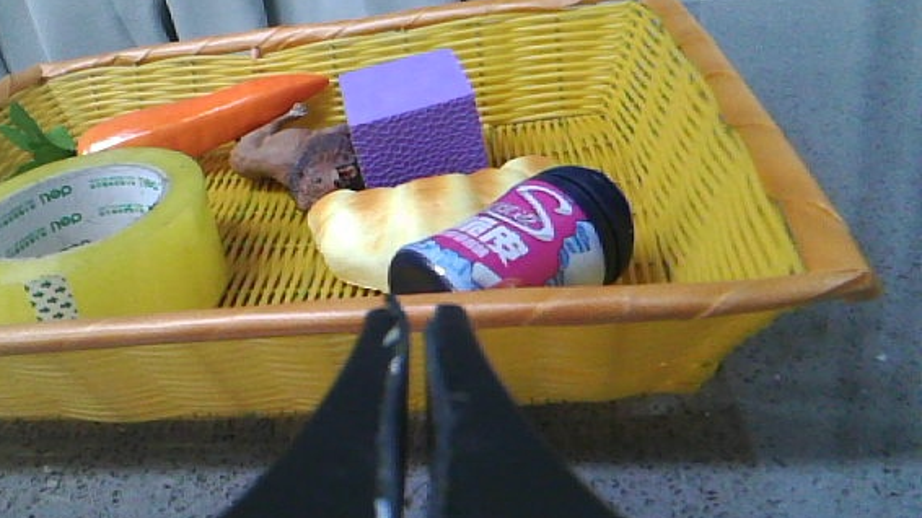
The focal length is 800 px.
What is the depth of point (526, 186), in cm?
28.9
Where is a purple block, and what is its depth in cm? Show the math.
Location: (412, 118)
Edge pixels: (352, 134), (475, 105)
Apparent size = √((475 - 352)² + (134 - 105)²) = 126 px
True size ≈ 5.7 cm
Depth = focal length · true size / apparent size = 800 · 5.7 / 126 = 36.2 cm
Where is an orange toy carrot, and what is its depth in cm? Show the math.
Location: (193, 126)
Edge pixels: (197, 96), (211, 148)
Apparent size = √((211 - 197)² + (148 - 96)²) = 54 px
True size ≈ 3.1 cm
Depth = focal length · true size / apparent size = 800 · 3.1 / 54 = 45.9 cm
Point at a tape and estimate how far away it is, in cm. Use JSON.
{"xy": [69, 223], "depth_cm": 37.9}
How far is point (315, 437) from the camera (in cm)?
8.0
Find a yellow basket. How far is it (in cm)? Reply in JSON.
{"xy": [605, 77], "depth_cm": 44.1}
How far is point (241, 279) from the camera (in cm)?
36.4
